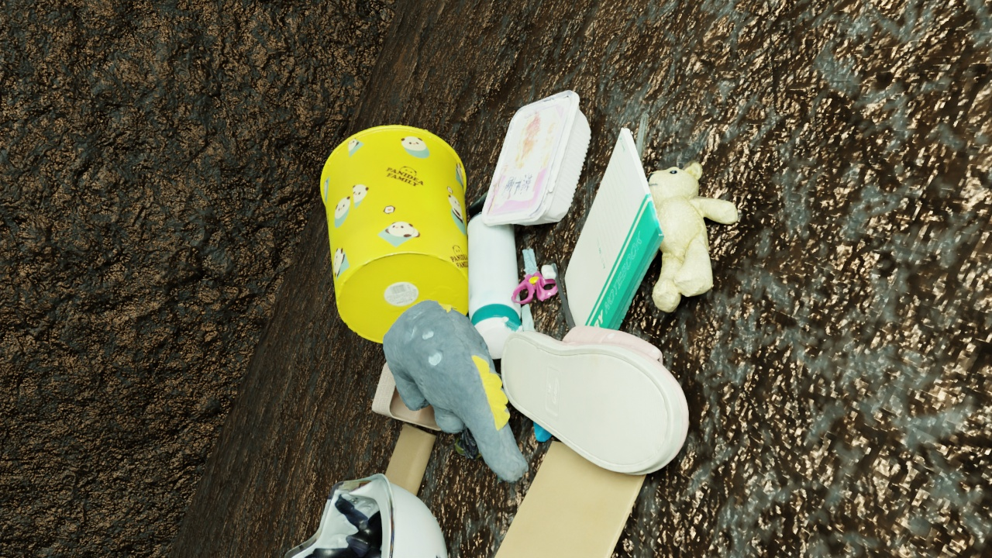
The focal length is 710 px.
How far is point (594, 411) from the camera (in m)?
0.623
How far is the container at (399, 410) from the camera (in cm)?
101.7
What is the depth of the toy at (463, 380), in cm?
81.8
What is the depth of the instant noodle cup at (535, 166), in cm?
91.6
